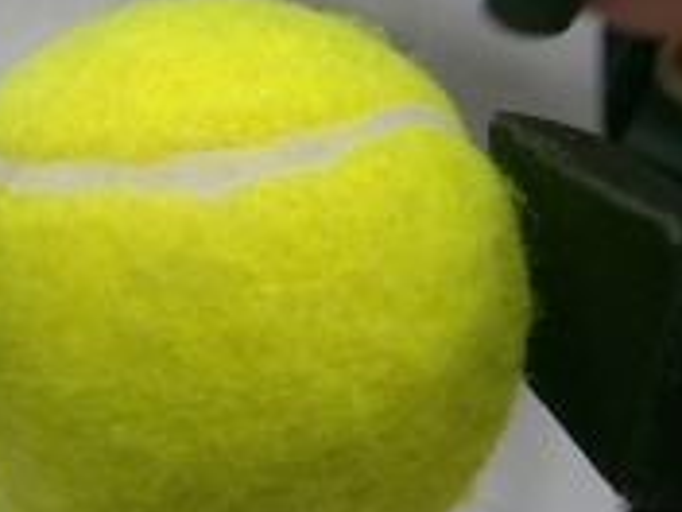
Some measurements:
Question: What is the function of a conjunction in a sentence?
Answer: A conjunction joins words, phrases or clauses together.

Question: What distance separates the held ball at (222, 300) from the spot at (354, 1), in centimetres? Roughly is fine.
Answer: 24 centimetres

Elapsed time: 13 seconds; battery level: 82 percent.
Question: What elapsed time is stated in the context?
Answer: 13 seconds

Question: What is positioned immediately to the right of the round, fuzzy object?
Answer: A dark, angular piece that resembles a gripper finger is immediately to its right.

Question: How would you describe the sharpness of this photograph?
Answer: The image is somewhat soft and lacks crisp fine detail.

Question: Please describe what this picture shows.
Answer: The picture shows a close view of a bright yellow tennis ball with a pale curved seam, beside a dark angular piece and in front of a light grey surface.

